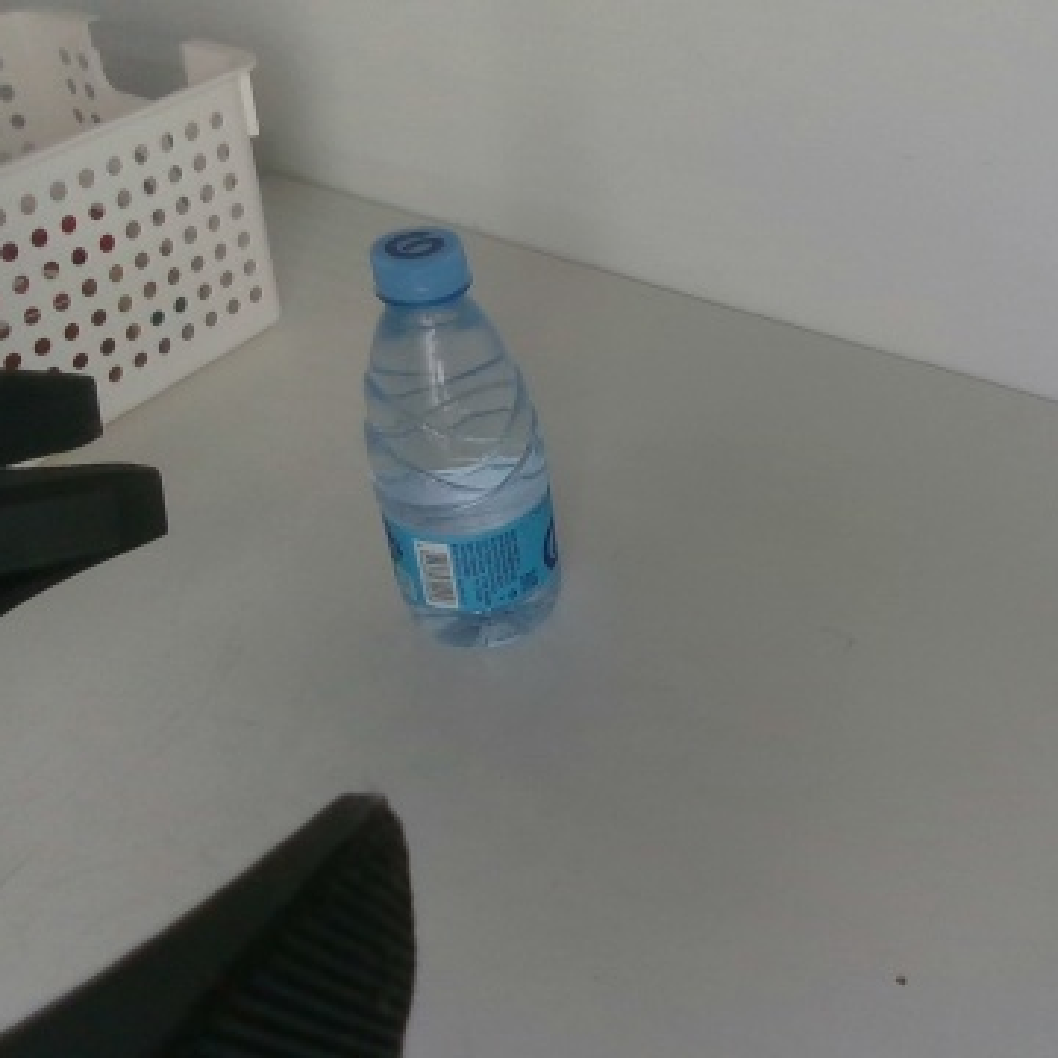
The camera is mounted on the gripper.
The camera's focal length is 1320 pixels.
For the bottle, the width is 6.4 cm.
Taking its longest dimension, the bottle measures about 16.6 cm.
